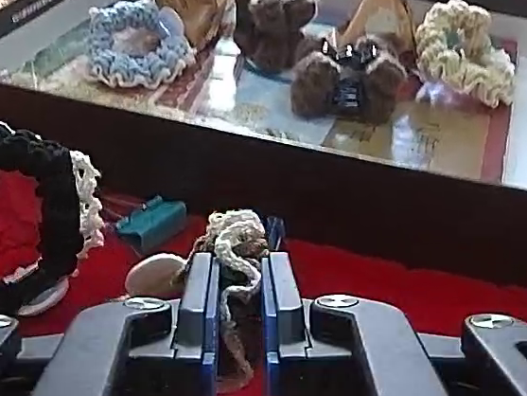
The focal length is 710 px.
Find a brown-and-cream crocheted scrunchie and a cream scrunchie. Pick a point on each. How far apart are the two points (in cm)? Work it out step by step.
Brown-and-cream crocheted scrunchie: pixel (237, 247), depth: about 14.8 cm
Cream scrunchie: pixel (465, 48), depth: about 37.0 cm
Offset in the image plane: about 13.5 cm
Depth offset = 37.0 - 14.8 = 22.2 cm
Total distance = sqrt(offset in the image plane^2 + depth offset^2) = sqrt(13.5^2 + 22.2^2) = 26.0 cm
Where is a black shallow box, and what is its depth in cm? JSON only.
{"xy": [436, 224], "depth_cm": 24.2}
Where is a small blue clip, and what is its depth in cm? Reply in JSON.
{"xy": [152, 224], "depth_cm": 27.0}
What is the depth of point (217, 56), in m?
0.402
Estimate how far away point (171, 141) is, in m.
0.272
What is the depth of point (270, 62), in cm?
37.9
